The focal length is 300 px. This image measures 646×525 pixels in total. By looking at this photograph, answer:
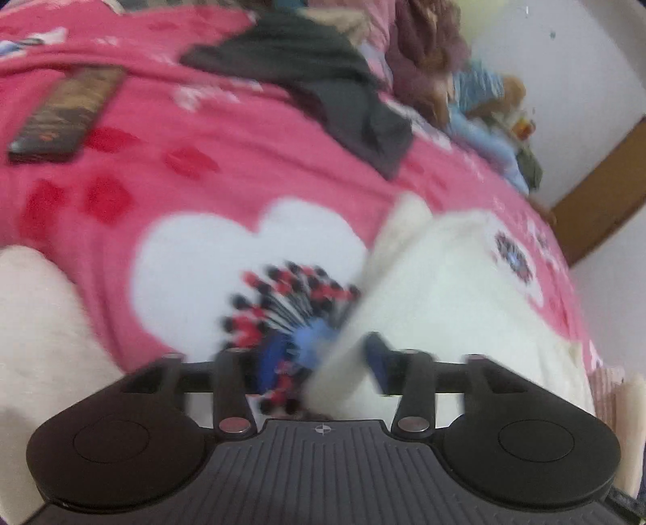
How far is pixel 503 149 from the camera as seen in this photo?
3.175 feet

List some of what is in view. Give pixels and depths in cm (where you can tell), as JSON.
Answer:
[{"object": "dark flat box", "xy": [66, 115]}, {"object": "pink blanket", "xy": [242, 161], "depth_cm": 24.6}]

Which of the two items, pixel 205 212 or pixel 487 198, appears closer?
pixel 205 212

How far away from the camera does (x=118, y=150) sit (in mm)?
177

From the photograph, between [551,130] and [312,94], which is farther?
[551,130]

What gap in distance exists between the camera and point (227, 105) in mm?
275

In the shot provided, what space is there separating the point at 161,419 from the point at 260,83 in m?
0.392

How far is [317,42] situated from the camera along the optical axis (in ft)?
1.160

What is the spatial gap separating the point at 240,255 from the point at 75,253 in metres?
0.106

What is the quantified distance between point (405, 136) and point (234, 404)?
524 mm

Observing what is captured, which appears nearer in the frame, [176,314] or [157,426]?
[157,426]

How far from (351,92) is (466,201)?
0.311 metres

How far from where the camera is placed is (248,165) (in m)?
0.248

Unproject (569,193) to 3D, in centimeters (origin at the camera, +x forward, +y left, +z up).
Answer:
(204.2, -223.4, 65.2)

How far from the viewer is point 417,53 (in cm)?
74.3

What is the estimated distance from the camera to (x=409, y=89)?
74.1 cm

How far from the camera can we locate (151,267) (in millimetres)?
151

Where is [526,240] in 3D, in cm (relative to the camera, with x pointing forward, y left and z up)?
(68.6, -54.4, 6.7)
